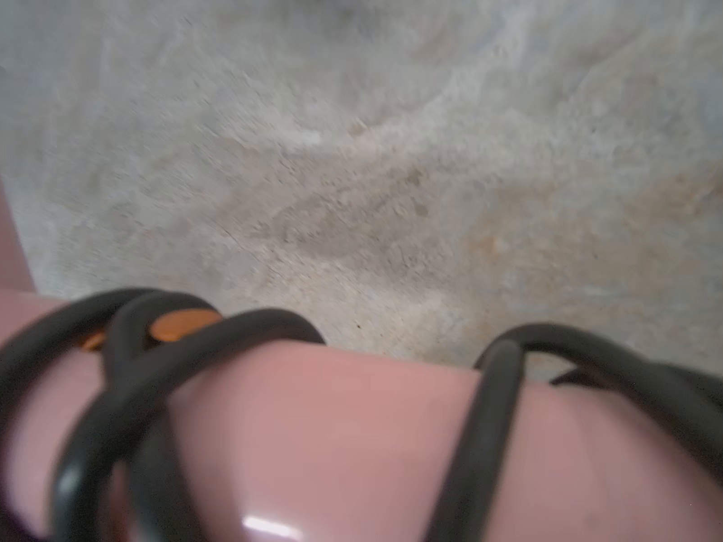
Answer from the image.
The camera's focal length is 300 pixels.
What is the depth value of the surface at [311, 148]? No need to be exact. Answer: 15 cm
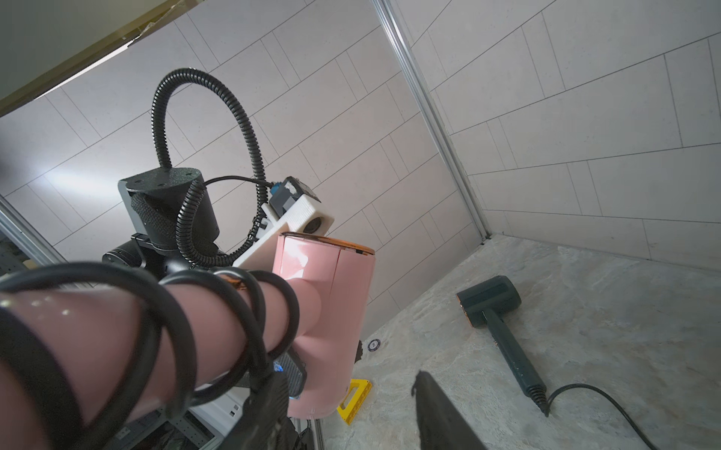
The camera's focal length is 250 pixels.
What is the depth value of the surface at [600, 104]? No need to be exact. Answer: 43 cm
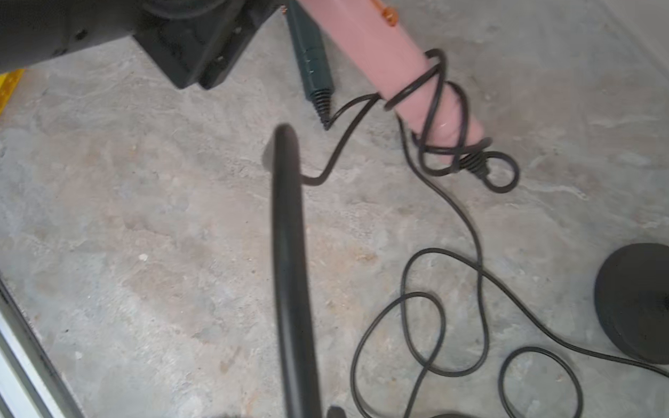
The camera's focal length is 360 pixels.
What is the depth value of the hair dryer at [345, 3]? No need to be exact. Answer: 22 cm
